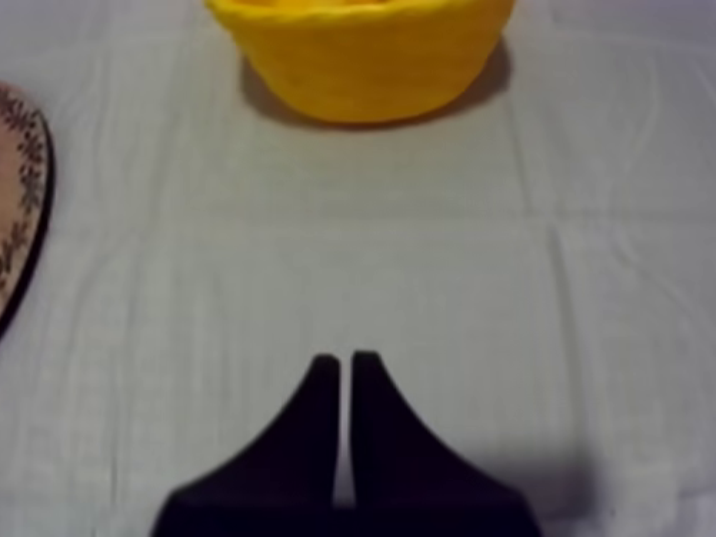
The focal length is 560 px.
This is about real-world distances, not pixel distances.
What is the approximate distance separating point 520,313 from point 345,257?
0.10 meters

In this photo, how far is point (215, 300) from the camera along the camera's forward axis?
29.4 cm

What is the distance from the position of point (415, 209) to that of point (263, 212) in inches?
3.43

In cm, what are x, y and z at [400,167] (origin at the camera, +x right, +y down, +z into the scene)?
(2.5, -6.0, 32.8)

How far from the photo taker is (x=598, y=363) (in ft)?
0.90

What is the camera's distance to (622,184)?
32.0cm

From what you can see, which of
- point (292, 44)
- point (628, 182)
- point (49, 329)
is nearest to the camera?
point (292, 44)

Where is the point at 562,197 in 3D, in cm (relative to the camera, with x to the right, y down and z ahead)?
(12.3, -4.3, 31.7)

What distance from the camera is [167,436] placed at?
0.863 ft

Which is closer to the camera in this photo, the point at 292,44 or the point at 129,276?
the point at 292,44

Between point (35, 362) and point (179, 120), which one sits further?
point (179, 120)

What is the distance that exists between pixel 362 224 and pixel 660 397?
7.61 inches

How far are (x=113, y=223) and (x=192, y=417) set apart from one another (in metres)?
0.13

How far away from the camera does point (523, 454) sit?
10.01 inches

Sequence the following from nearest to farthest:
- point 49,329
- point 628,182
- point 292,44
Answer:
point 292,44, point 49,329, point 628,182

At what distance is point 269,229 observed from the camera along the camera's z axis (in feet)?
1.03

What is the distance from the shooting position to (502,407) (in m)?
0.27

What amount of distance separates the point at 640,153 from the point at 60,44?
462 mm

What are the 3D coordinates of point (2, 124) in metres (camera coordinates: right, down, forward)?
(-0.269, -0.108, 0.346)

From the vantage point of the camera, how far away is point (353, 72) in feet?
0.94

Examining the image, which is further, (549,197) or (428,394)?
(549,197)

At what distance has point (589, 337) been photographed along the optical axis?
0.28 meters

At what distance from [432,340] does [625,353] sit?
10.7 centimetres
